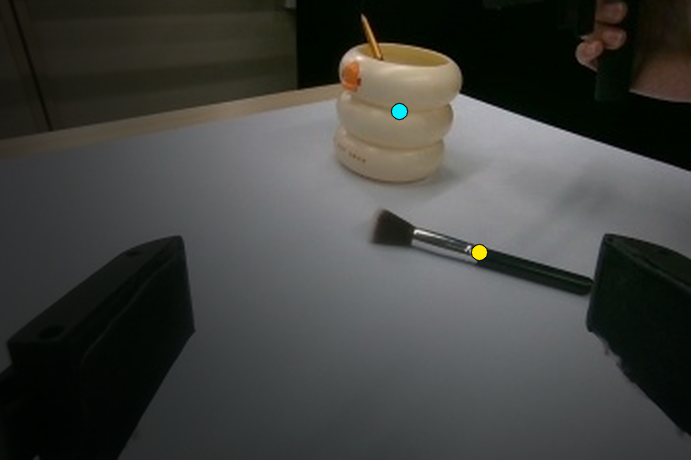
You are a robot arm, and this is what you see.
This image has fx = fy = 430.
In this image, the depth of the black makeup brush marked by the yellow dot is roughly 0.283 metres.
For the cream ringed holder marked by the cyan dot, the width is 0.096 metres.
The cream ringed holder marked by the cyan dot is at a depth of 0.333 metres.
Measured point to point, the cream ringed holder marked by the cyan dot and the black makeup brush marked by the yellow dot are 0.128 metres apart.
